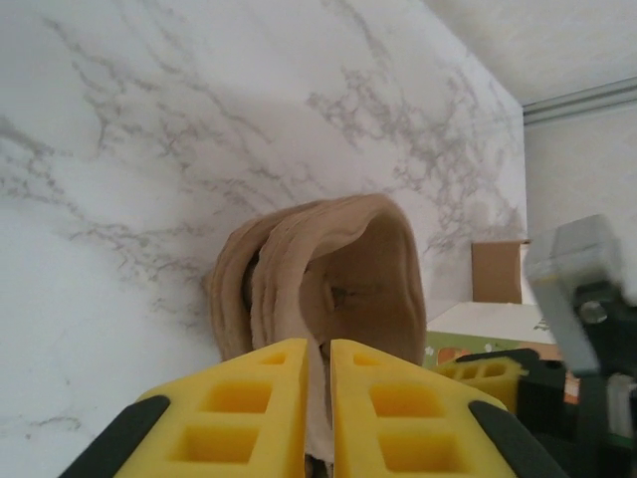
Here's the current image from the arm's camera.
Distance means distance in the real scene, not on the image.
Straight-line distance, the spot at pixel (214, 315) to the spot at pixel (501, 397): 13 centimeters.
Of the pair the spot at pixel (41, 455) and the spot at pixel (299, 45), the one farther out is the spot at pixel (299, 45).
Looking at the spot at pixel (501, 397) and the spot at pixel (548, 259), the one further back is the spot at pixel (501, 397).
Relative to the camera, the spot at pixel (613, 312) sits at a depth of 10 centimeters.
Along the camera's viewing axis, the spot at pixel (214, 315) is 16 centimeters out.
